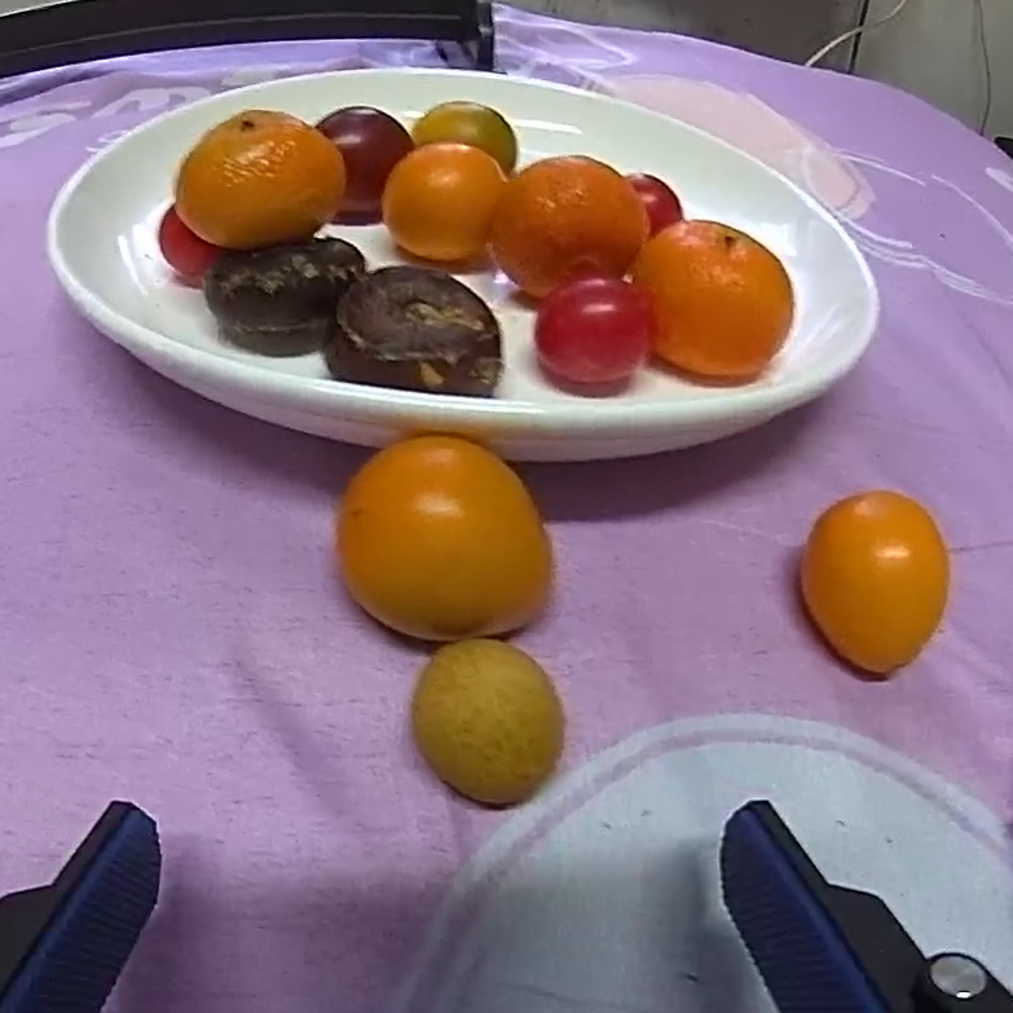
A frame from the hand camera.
To set a cup down right next to the white plate @ (108, 210), which side of the image should it go on, left or right?
=> left
Was the camera aimed too far right to have the white plate @ (108, 210) centred?
=> yes
